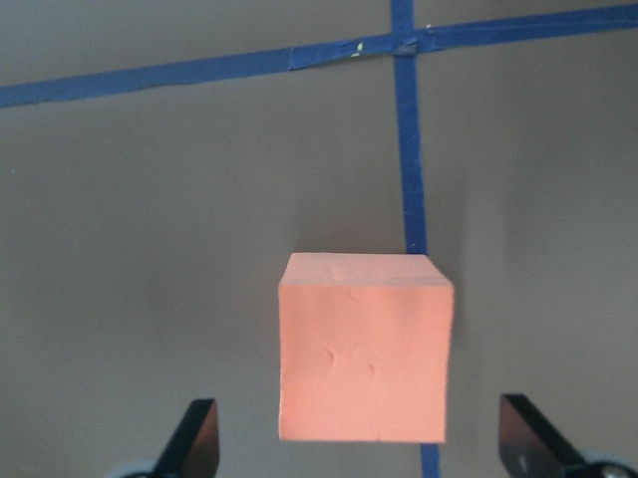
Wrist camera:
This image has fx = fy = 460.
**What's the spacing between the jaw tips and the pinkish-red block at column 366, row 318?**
0.03 metres.

